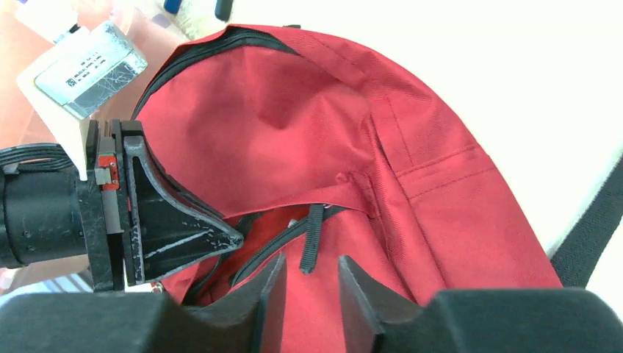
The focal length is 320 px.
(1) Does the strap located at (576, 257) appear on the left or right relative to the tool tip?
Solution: right
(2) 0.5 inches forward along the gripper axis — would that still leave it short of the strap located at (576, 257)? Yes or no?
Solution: yes
